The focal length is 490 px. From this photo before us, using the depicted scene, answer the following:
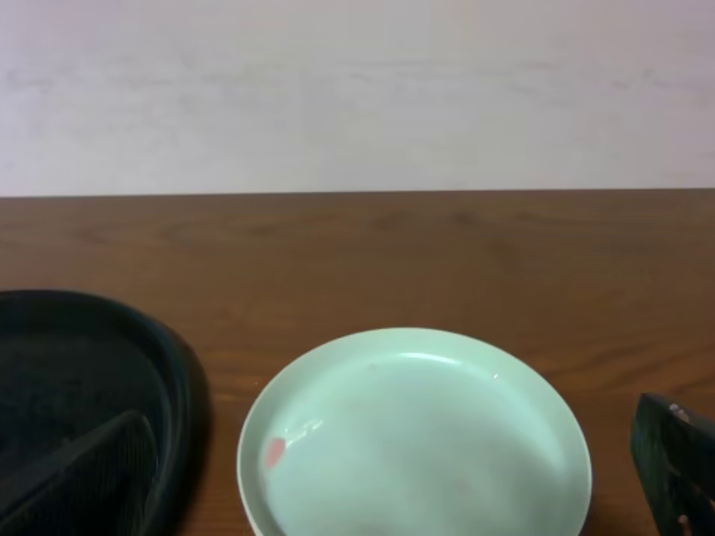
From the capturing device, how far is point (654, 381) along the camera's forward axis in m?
0.334

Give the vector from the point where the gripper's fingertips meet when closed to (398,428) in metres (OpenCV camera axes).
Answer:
(0.022, 0.065, 0.206)

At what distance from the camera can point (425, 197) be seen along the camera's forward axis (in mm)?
614

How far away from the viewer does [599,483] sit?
0.880 feet

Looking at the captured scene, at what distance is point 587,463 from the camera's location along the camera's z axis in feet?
0.817

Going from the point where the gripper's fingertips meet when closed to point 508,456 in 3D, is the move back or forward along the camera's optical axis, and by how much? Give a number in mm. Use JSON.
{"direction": "forward", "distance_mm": 185}

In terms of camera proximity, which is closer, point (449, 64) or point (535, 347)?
point (535, 347)

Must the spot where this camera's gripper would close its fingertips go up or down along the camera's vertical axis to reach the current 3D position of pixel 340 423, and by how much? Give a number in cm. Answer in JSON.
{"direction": "down", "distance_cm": 6.3}

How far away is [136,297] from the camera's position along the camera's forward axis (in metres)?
0.440

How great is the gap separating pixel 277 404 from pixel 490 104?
1.432 feet

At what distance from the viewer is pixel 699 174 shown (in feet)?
1.972

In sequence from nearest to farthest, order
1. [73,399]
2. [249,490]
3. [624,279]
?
[249,490]
[73,399]
[624,279]

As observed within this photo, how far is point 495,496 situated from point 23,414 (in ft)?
0.986

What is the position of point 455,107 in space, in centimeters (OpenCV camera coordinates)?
(11.7, -19.1, 57.0)

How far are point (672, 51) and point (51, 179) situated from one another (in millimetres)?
763

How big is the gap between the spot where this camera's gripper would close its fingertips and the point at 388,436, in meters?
0.211

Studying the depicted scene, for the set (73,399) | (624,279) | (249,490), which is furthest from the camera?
(624,279)

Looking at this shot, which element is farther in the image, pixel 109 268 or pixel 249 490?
pixel 109 268

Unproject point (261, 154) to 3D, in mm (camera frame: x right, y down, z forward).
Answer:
(-118, -141, 601)

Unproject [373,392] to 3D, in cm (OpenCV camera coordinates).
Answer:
(1.1, 8.3, 32.3)

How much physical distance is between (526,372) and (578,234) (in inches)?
10.95

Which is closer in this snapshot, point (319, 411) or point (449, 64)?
point (319, 411)

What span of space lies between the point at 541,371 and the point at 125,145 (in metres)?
0.533

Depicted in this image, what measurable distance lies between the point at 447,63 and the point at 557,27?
125 millimetres

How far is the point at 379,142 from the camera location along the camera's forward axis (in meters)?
0.594

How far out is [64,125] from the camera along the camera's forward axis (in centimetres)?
58.5

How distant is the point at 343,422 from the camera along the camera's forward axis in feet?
0.998
